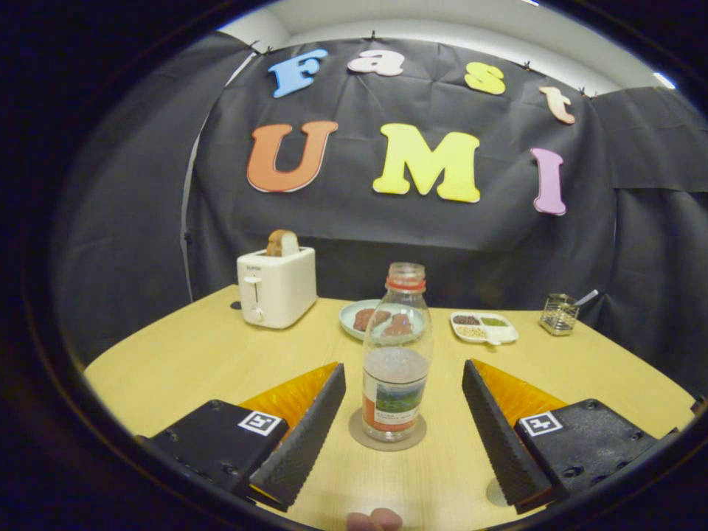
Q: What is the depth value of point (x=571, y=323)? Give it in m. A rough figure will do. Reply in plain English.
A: The camera sees point (x=571, y=323) at a depth of 0.41 metres.
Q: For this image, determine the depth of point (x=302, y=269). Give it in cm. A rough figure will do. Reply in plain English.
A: Measured from the camera, point (x=302, y=269) is 57 centimetres away.
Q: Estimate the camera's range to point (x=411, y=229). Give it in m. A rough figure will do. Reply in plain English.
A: The camera is separated from point (x=411, y=229) by 0.71 metres.
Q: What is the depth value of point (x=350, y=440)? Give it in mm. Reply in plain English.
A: The estimated depth of point (x=350, y=440) from the camera is 210 millimetres.
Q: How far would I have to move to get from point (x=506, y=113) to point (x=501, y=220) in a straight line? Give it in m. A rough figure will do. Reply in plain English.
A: In the real scene, point (x=506, y=113) and point (x=501, y=220) are separated by 0.54 metres, point to point.
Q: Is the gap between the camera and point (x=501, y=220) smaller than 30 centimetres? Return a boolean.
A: false
